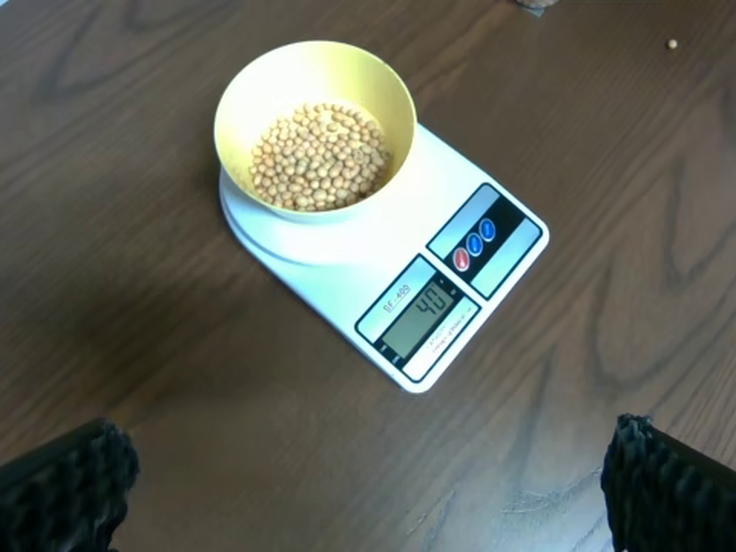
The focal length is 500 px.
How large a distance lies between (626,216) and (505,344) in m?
0.138

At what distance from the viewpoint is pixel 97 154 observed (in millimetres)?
382

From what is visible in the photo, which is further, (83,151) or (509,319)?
(83,151)

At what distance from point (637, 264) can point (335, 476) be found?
0.256m

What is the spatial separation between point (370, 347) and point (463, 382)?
2.66 inches

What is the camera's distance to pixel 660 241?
0.361m

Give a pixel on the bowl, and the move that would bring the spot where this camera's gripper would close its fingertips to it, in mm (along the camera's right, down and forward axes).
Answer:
[247, 92], offset (-75, -149, 217)

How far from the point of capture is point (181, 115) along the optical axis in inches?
15.50

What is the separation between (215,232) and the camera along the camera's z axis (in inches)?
14.22

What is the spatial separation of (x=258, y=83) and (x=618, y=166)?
0.900 ft

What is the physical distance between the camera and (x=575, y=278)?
1.153ft

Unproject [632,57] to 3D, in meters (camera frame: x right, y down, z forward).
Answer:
(0.224, -0.185, 0.416)

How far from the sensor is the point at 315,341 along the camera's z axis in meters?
0.336

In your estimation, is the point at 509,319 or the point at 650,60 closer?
the point at 509,319

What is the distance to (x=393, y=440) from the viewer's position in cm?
31.5

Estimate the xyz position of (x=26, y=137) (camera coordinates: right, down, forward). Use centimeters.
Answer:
(-26.6, -10.8, 38.7)

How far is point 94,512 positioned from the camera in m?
0.083

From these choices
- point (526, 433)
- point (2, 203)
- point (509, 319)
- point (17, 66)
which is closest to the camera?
point (526, 433)

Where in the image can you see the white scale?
(338, 292)
